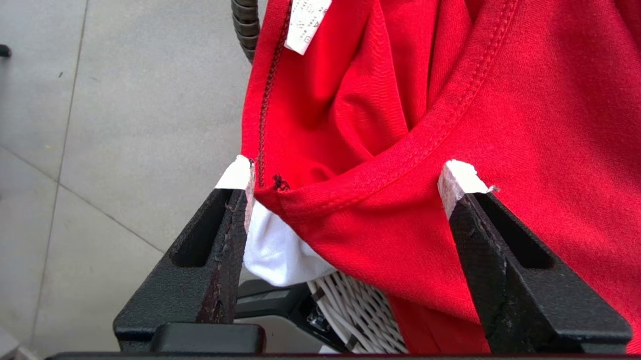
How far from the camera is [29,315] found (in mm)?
982

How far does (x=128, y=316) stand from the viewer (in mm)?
61

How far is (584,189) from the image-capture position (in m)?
0.108

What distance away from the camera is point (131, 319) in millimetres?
61

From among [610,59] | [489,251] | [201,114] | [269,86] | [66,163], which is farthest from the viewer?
[66,163]

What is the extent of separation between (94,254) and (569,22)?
990mm

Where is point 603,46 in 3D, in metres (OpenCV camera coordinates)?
(0.095, -0.045, 0.107)

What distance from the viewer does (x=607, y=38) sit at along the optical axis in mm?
107

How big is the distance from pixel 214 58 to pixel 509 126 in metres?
0.572

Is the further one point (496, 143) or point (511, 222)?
point (496, 143)

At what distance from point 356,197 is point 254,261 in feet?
0.413

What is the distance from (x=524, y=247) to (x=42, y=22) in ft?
3.151

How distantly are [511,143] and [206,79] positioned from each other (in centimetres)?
58.7

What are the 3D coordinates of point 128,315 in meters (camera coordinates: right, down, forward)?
(-0.037, 0.026, 0.061)

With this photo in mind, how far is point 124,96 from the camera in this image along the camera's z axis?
672 millimetres

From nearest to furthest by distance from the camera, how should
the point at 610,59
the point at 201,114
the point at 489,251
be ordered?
the point at 489,251 < the point at 610,59 < the point at 201,114

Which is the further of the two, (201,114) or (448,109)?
(201,114)

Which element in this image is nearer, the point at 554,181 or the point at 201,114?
the point at 554,181

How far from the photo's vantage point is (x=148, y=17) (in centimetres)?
60.9

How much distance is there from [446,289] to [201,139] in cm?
60.2

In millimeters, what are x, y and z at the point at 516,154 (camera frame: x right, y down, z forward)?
(72, -10, 119)

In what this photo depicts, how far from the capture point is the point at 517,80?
0.394ft

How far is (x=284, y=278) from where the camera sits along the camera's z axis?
215 millimetres
